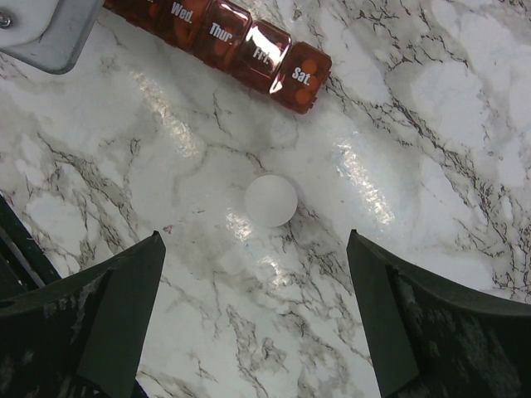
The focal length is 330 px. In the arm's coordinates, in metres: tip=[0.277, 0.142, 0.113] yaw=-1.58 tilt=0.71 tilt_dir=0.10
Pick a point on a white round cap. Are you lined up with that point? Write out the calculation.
White round cap: at (271, 199)
Going straight down, the gripper lands at: (269, 207)
Gap right in the image ≈ 0.002 m
Gap up in the image ≈ 0.006 m
Image right, in the arm's axes = (cos(yaw), sin(yaw)) = (cos(-1.58), sin(-1.58)) = (-0.009, -1.000)
Image up, in the arm's axes = (-sin(yaw), cos(yaw)) = (1.000, -0.009)
Move = gap right × image right + gap up × image up = 0.002 × (-0.009, -1.000) + 0.006 × (1.000, -0.009) = (0.006, -0.002) m
New position = tip + move = (0.277, 0.142) + (0.006, -0.002) = (0.283, 0.140) m
Distance to move = √(0.006² + (-0.002)²) = 0.006 m
Lined up (within 0.02 m)? 0.006 < 0.02, so yes
